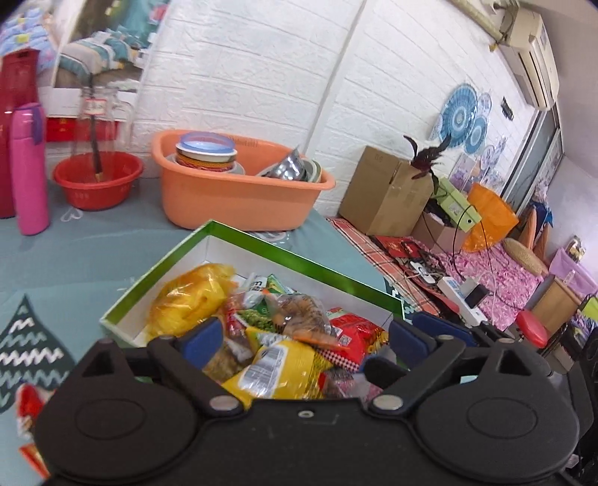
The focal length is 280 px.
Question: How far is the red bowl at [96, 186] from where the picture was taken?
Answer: 33.1cm.

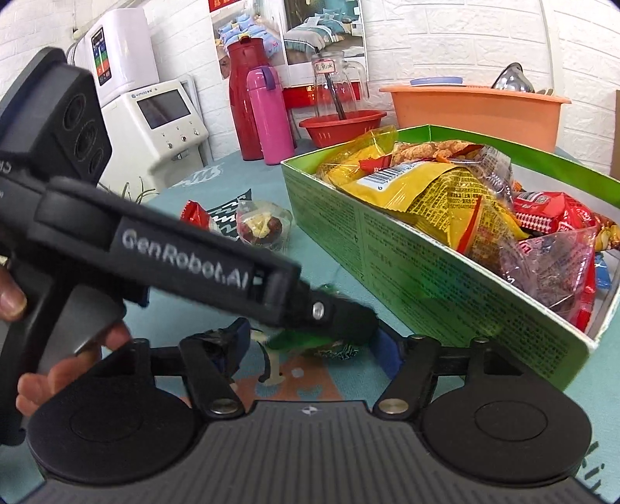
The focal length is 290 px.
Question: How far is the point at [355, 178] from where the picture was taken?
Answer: 25.8cm.

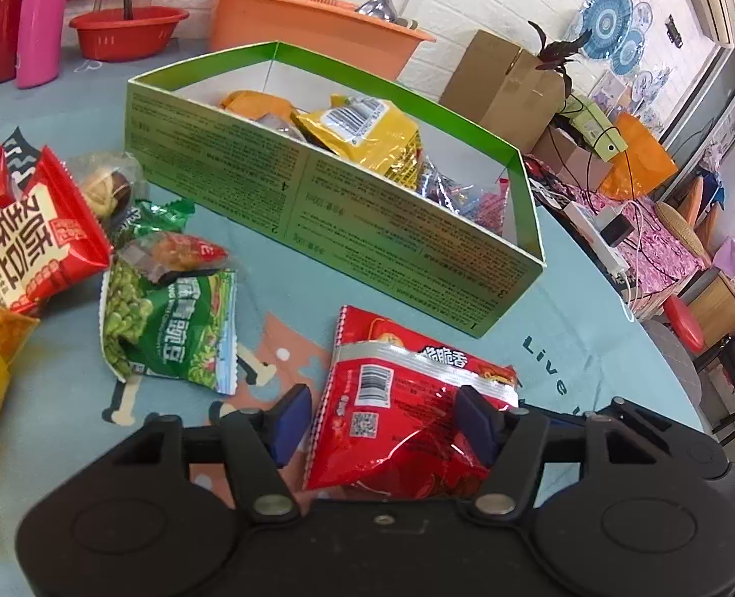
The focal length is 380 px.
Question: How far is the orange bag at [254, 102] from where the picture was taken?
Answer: 25.5cm.

